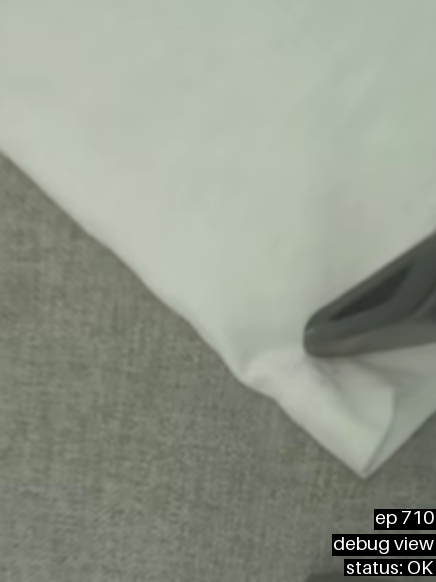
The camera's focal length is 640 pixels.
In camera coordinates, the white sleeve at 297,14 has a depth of 4.2 inches.
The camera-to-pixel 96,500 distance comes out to 4.1 inches.
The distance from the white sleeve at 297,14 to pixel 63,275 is 2.1 inches.
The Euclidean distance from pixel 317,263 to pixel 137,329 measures 1.2 inches.
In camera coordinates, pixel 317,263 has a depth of 4.0 inches.
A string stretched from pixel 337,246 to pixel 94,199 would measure 1.5 inches.
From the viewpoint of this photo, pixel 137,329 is 4.2 inches away.
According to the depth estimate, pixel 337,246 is 4.0 inches from the camera.
